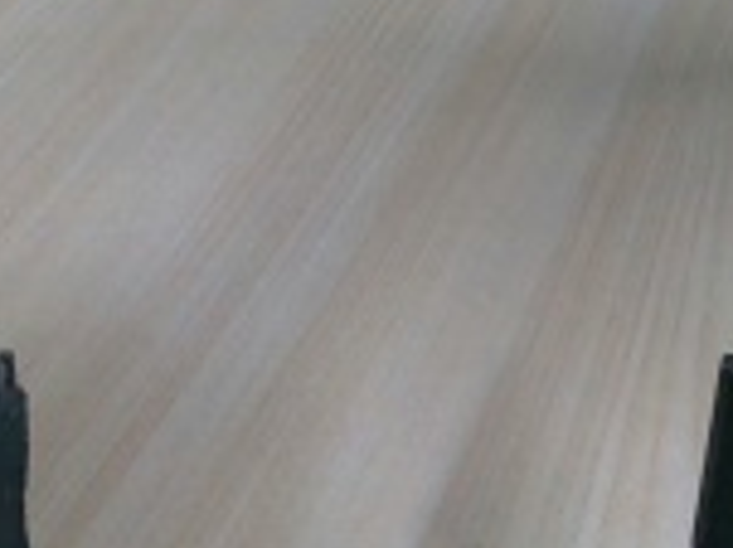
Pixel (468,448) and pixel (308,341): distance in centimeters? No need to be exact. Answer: 3 centimeters
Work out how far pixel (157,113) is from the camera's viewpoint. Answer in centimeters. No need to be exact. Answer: 19 centimeters
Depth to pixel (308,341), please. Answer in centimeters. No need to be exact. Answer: 17 centimeters
